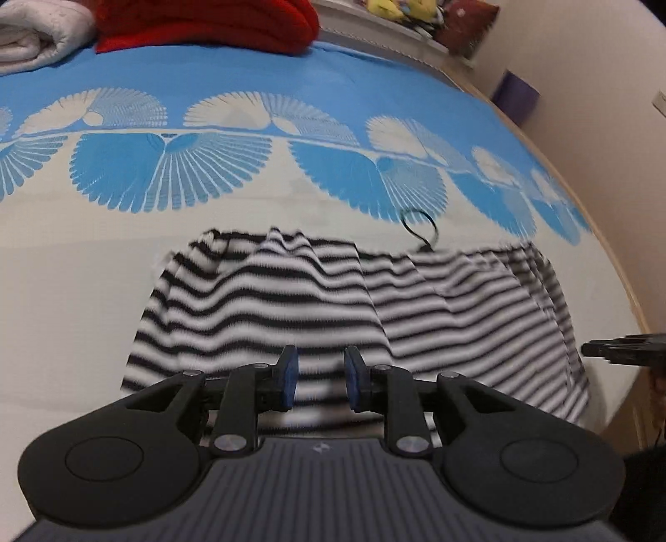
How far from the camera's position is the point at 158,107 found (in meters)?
0.37

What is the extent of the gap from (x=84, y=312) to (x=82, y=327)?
1.3 centimetres

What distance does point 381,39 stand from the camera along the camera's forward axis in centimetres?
104.1

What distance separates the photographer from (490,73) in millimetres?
1145

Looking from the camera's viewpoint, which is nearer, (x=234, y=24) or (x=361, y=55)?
(x=234, y=24)

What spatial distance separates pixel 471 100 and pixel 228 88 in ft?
3.24

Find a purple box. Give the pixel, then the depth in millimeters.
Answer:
[515, 93], 1073 millimeters

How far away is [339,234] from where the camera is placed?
1.083ft

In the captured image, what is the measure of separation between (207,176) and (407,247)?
0.24 m

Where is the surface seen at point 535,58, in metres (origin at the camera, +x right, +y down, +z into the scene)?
(1.054, -1.103, 1.017)

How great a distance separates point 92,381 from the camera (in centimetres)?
16.6

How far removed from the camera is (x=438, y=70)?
46.59 inches

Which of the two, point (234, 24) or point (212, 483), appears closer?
point (212, 483)

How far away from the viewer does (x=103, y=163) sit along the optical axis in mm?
275

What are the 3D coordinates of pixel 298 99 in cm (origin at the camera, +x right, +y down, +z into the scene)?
(-5.3, -32.1, 49.9)

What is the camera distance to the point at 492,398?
3.03 inches

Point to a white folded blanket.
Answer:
[37,33]

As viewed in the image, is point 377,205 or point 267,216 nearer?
point 267,216

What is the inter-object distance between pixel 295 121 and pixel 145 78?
0.30 meters

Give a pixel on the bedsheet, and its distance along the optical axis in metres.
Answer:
(63, 292), 0.188 metres
